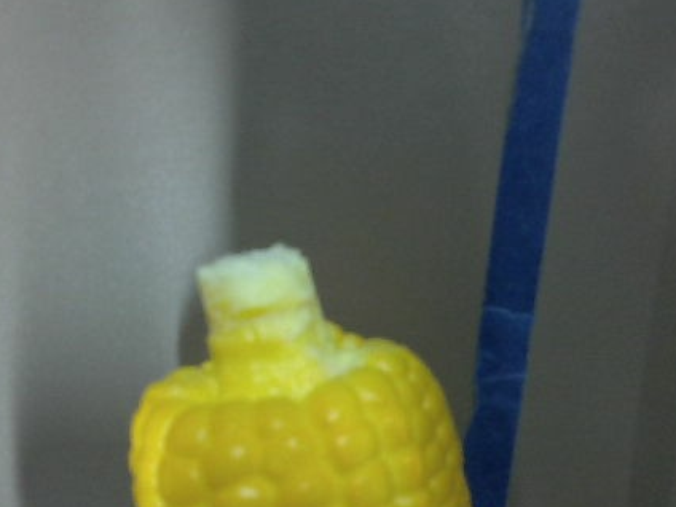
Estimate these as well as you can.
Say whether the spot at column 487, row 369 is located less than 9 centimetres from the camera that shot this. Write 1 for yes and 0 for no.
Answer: 0
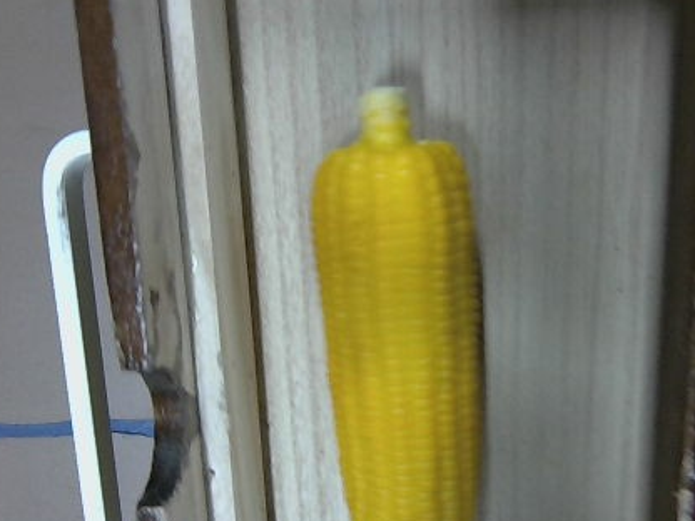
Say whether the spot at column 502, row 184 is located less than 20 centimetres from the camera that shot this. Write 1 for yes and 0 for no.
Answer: 0
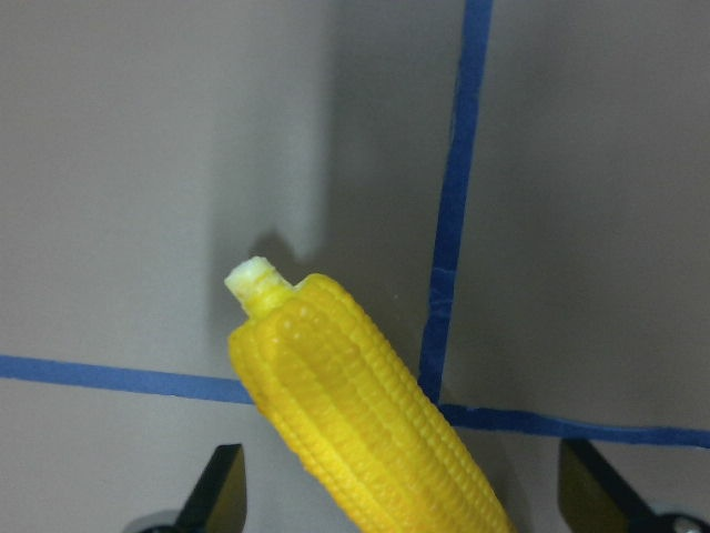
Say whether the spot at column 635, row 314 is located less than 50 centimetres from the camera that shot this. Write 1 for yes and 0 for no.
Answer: 1
